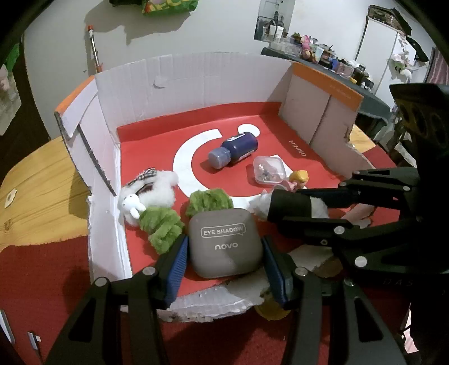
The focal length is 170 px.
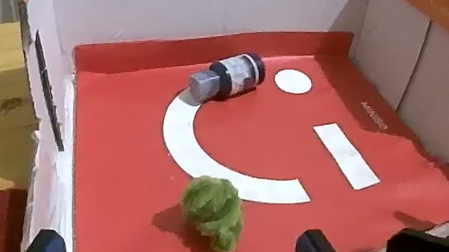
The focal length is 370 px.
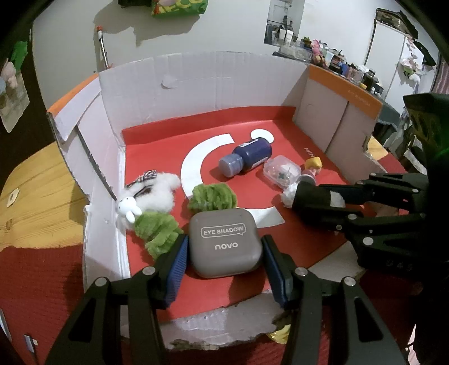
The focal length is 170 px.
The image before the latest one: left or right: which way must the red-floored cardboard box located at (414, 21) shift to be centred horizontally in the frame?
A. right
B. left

B

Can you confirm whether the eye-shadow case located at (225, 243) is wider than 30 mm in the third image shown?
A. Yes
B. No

A

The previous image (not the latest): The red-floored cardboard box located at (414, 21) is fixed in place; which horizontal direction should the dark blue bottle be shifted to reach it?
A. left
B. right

B

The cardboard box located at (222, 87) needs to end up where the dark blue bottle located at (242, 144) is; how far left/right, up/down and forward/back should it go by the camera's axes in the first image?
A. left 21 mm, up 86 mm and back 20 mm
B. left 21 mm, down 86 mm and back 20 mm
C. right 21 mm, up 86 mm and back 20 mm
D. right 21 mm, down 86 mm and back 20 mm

D

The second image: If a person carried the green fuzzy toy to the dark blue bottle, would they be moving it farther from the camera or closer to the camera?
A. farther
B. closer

A

